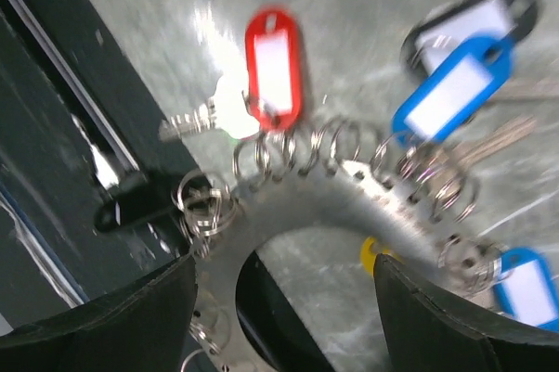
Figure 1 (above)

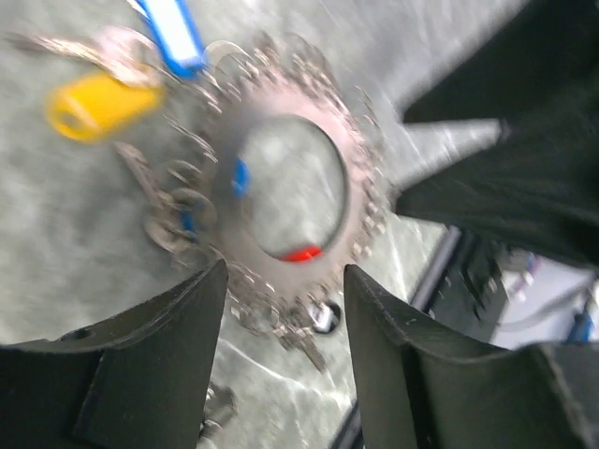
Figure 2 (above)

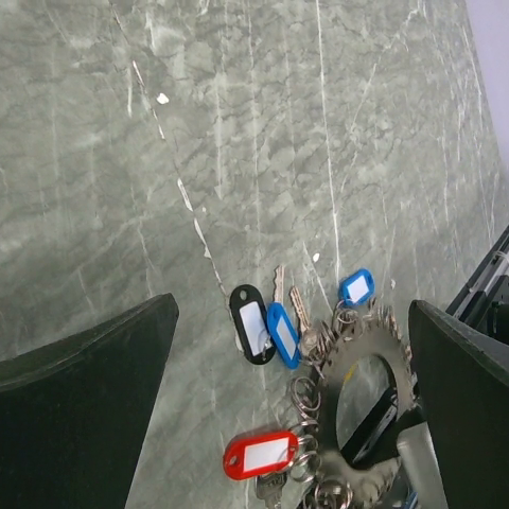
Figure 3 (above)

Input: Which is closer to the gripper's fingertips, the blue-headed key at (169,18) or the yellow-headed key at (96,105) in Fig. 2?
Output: the yellow-headed key
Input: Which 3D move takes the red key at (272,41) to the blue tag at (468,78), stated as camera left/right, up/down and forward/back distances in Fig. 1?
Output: right 7.1cm, down 2.0cm, back 1.4cm
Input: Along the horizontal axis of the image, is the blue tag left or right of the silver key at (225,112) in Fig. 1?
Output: right
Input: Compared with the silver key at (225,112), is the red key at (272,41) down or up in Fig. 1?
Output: up
